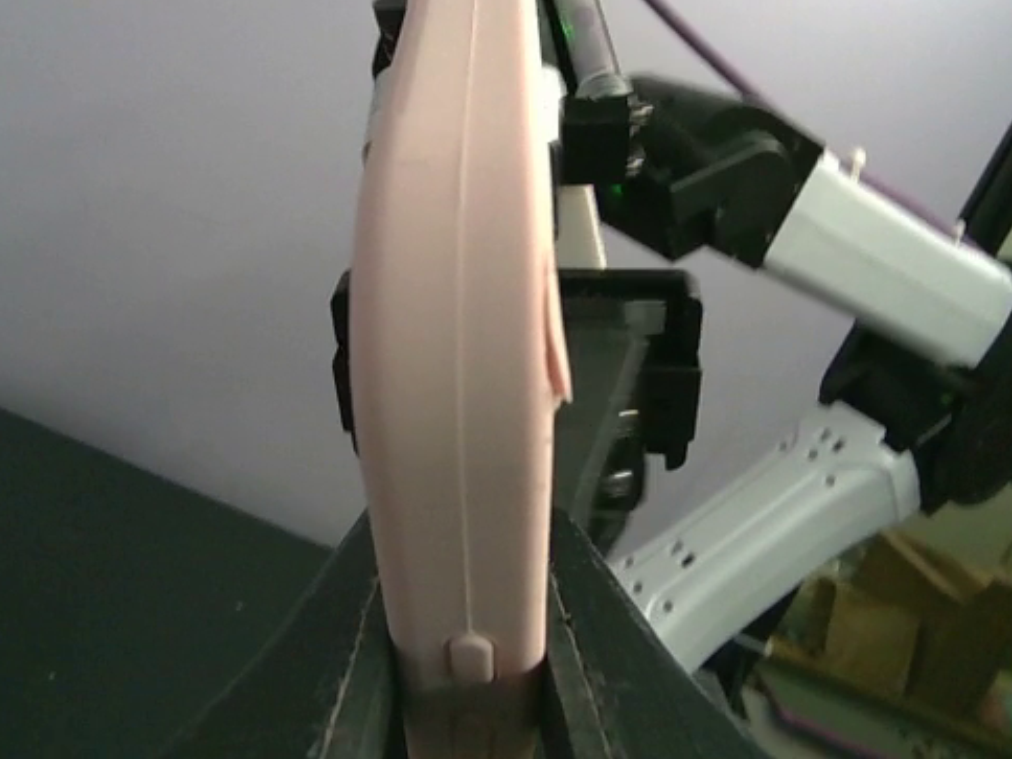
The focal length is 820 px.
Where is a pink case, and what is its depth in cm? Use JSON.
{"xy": [461, 364], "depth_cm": 5.5}
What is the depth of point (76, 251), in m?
0.68
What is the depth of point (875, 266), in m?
0.37
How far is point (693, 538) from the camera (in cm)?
44.2
